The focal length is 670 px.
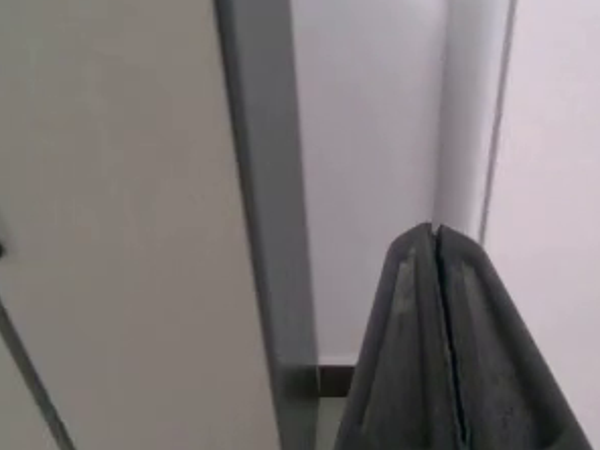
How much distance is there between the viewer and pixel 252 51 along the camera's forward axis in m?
0.46

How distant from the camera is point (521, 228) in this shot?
0.47 m

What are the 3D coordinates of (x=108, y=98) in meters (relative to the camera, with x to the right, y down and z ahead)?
(-0.119, -0.079, 0.454)

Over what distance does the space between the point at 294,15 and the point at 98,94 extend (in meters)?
0.27

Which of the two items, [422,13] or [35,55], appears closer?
[35,55]

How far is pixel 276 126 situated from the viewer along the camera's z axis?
56.4 cm

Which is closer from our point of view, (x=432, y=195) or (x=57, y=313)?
(x=57, y=313)

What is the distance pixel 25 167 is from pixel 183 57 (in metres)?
0.15

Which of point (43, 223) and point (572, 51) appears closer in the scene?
point (572, 51)

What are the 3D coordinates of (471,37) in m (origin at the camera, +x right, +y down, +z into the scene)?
(0.123, -0.134, 0.482)

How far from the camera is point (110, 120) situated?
0.46 metres

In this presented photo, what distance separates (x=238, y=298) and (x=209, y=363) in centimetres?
8.9

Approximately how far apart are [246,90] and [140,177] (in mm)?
105

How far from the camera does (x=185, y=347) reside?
0.59 m

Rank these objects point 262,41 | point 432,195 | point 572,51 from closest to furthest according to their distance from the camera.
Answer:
1. point 572,51
2. point 262,41
3. point 432,195

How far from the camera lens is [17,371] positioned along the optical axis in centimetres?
64.4

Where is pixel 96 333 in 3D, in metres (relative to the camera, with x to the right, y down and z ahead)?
(-0.172, 0.094, 0.597)

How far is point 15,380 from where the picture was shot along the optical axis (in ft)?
2.14

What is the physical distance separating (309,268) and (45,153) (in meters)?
0.39

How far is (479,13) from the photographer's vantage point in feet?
1.48

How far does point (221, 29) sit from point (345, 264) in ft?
1.55

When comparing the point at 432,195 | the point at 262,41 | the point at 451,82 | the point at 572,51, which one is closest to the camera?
the point at 572,51

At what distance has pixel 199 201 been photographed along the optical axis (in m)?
0.49
